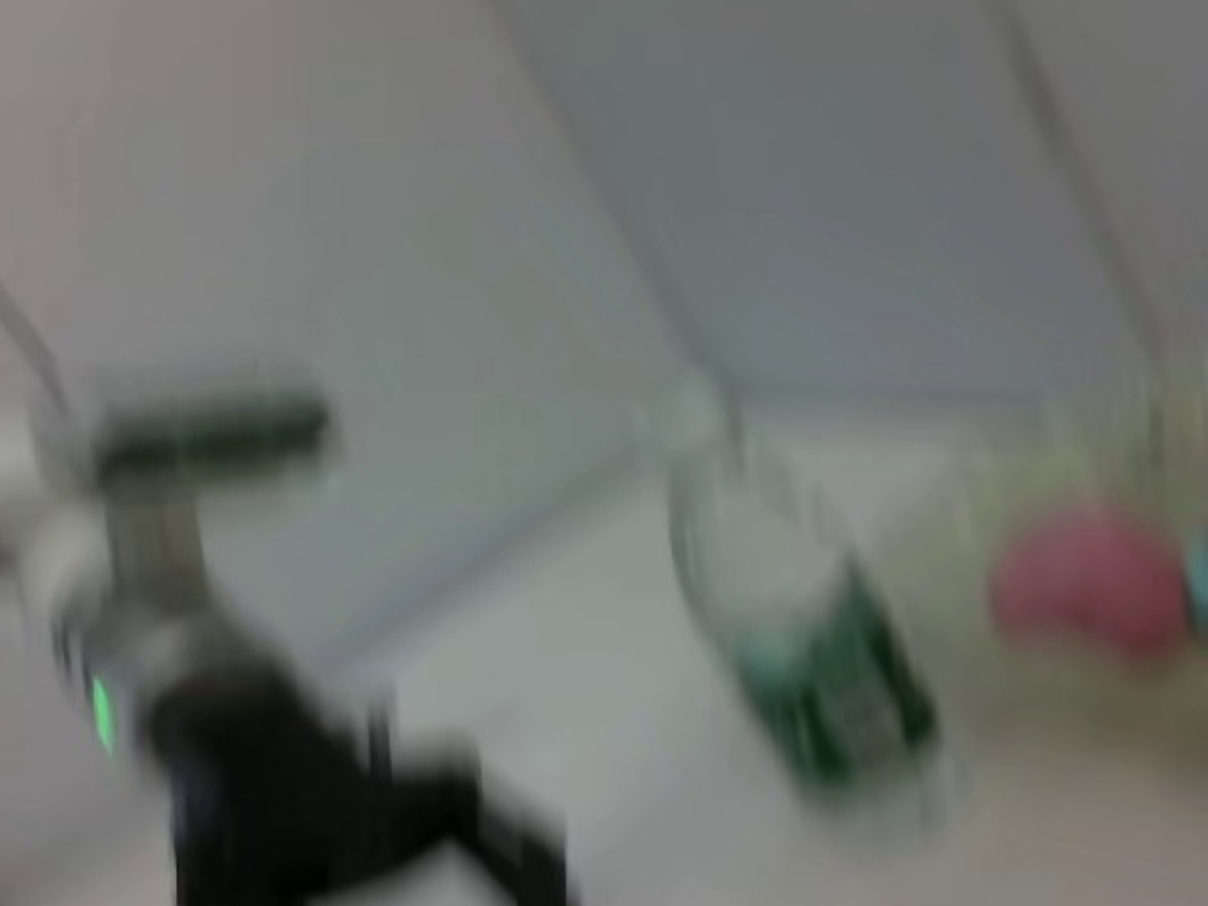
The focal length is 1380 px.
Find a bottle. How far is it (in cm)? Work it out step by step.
Location: (787, 611)
Edges: (679, 414), (896, 805)
Span in the image = sqrt((896 - 679)**2 + (805 - 414)**2) = 447 px
Actual span ~ 15.3 cm
Depth = focal length * actual span / span in the image = 1380 * 15.3 / 447 = 47.2 cm
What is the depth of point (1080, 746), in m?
0.446
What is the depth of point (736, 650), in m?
0.480
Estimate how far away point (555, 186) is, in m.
0.951
